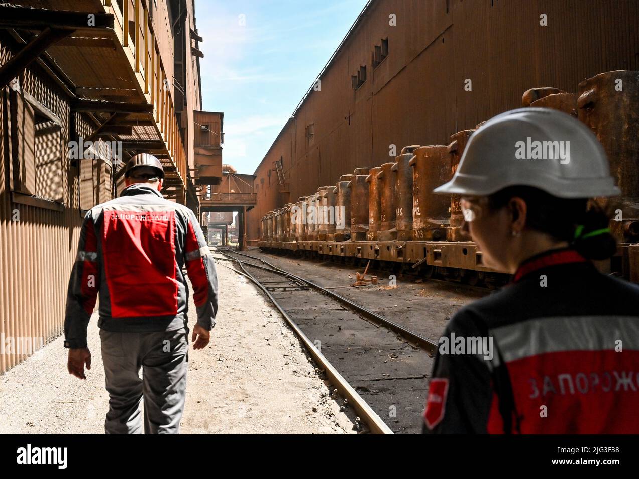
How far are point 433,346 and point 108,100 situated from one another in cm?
595

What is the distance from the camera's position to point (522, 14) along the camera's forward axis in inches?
477

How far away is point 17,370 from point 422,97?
53.9 ft

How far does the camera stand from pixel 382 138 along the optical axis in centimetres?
2251

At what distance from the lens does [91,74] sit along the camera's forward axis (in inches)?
249

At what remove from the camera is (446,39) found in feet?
52.7

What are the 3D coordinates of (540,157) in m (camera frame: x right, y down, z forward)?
(0.45, -0.17, 0.98)

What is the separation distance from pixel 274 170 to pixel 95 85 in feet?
154

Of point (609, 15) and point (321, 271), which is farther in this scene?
point (321, 271)

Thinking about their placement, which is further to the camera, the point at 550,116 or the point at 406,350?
the point at 406,350

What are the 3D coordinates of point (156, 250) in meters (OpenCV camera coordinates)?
(-0.83, 0.05, 2.45)

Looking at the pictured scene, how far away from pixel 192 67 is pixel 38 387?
2902 cm

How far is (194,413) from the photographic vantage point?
3.84 metres

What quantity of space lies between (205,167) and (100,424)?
3206cm

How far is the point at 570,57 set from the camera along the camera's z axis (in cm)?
1085

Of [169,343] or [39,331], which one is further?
[39,331]

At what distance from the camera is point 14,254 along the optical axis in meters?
4.96

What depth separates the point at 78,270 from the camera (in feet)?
7.98

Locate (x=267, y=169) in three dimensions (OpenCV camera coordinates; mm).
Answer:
(-6605, -8818, 60636)

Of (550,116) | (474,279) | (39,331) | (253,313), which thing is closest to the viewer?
(550,116)

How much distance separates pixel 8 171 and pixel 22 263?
1.01 meters

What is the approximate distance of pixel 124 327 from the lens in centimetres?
241

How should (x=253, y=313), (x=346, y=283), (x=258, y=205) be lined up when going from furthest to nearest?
(x=258, y=205), (x=346, y=283), (x=253, y=313)
